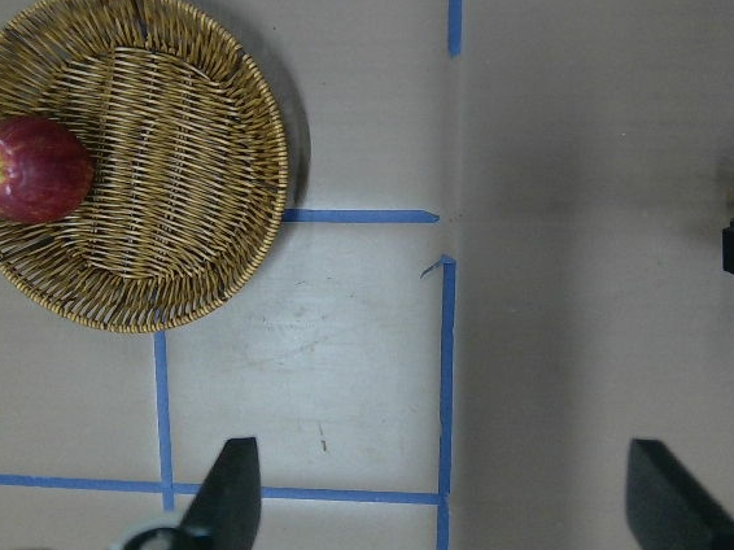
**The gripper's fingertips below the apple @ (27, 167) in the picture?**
Yes

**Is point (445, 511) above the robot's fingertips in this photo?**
No

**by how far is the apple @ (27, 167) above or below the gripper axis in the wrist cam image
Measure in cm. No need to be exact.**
Up: 5 centimetres

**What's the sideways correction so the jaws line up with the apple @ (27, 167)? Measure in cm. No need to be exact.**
Left: 26 centimetres

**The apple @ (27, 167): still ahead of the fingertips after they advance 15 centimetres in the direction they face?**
Yes

